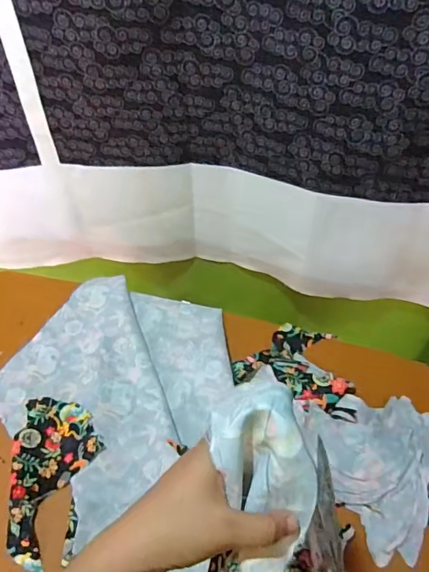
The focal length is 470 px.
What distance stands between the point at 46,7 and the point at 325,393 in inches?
24.19

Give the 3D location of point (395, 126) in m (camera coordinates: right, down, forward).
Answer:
(0.235, -0.207, 0.615)

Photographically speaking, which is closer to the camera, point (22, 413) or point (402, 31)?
point (402, 31)

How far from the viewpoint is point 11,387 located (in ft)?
2.169

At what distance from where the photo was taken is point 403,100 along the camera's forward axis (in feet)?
1.936

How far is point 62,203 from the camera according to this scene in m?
0.850

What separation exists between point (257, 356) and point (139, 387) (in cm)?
17.5

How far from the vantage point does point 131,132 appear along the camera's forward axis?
713 mm

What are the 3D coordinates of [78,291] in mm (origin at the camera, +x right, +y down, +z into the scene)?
(-226, 9, 775)

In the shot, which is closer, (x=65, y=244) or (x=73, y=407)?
(x=73, y=407)

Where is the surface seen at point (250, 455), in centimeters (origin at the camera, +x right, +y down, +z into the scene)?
(2.3, 11.1, 30.7)

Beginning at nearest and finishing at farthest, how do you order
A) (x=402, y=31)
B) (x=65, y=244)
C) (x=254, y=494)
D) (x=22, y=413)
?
(x=254, y=494), (x=402, y=31), (x=22, y=413), (x=65, y=244)

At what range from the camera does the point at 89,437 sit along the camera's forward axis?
0.604 m

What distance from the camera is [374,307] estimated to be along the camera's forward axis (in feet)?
3.211

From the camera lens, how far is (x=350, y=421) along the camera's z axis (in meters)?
0.631

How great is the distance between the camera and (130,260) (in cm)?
91.9

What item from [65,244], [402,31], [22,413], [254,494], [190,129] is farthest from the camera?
[65,244]

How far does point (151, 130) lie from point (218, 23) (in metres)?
0.184

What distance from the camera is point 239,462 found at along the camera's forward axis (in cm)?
29.4

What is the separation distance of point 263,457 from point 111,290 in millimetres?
512

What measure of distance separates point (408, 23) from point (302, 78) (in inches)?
5.16

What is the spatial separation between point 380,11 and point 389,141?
0.162 m

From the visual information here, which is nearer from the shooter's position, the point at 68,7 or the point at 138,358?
the point at 68,7
